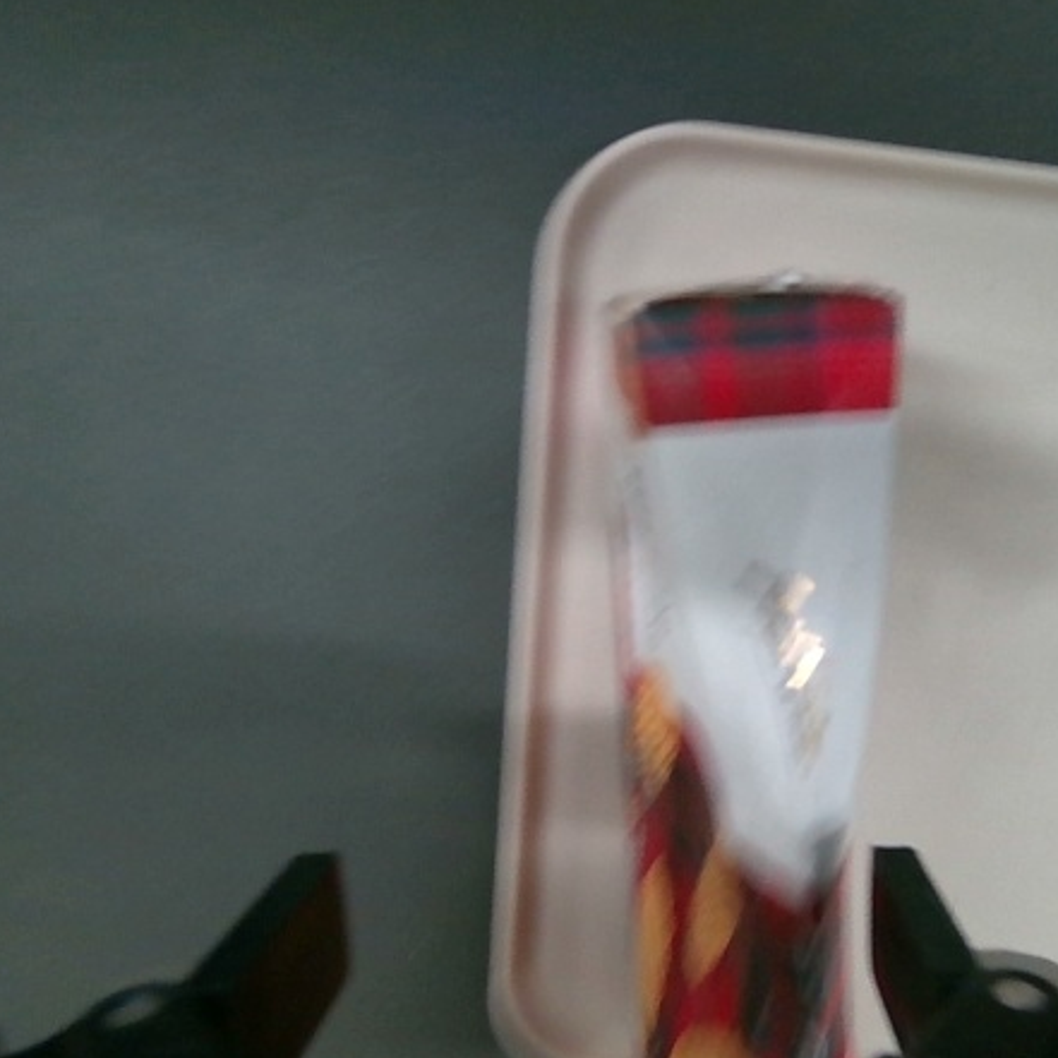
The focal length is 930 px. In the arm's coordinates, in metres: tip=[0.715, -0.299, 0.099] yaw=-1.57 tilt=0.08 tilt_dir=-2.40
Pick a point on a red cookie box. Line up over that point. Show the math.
Red cookie box: pixel (759, 600)
Where the gripper would land: (602, 687)
Gap right in the image ≈ 0.024 m
Gap up in the image ≈ 0.052 m
Image right, in the arm's axes = (cos(yaw), sin(yaw)) = (cos(-1.57), sin(-1.57)) = (0.001, -1.000)
Image up, in the arm's axes = (-sin(yaw), cos(yaw)) = (1.000, 0.001)
Move = gap right · image right + gap up · image up = 0.024 · (0.001, -1.000) + 0.052 · (1.000, 0.001) = (0.052, -0.024) m
Goal = tip + move = (0.715, -0.299) + (0.052, -0.024) = (0.767, -0.323) m
Length of the move = √(0.052² + (-0.024)²) = 0.057 m
Lined up to begin with (within 0.02 m)? 0.057 ≥ 0.02, so no
